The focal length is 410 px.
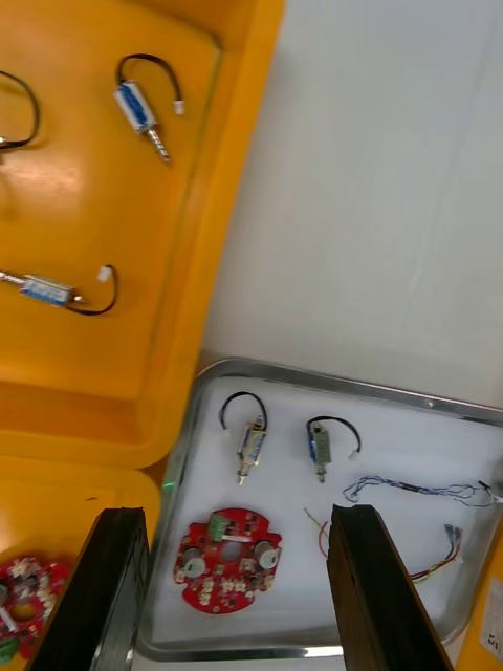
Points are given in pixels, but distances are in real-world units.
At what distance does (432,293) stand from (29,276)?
330 mm

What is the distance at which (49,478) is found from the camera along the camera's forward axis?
0.24 metres

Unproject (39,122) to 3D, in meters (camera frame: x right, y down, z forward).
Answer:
(-0.131, -0.132, 0.265)

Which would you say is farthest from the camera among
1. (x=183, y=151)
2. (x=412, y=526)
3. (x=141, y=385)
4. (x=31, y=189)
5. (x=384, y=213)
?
(x=412, y=526)

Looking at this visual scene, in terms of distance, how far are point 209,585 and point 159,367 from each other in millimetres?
203

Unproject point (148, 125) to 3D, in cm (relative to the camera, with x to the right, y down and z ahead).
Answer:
(-6.1, -13.0, 26.6)

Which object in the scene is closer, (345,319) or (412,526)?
(345,319)

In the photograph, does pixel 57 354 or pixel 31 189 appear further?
pixel 57 354

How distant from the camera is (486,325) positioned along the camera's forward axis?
39.8 cm

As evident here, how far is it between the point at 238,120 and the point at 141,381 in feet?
0.63

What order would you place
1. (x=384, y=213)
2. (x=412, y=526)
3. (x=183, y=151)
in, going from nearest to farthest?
(x=183, y=151)
(x=384, y=213)
(x=412, y=526)

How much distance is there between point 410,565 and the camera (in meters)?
0.42

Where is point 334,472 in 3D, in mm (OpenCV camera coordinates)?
(85, 133, 373)

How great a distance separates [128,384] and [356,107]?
0.28m

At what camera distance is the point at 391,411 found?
37.9cm

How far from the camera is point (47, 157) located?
269 millimetres

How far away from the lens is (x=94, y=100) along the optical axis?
27.1 cm

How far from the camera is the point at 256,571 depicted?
0.35 m

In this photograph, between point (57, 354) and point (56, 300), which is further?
point (57, 354)

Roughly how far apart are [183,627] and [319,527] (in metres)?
0.14

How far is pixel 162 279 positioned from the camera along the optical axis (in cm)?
30.4

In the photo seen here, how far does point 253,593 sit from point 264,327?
9.24 inches

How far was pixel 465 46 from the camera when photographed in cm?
34.2
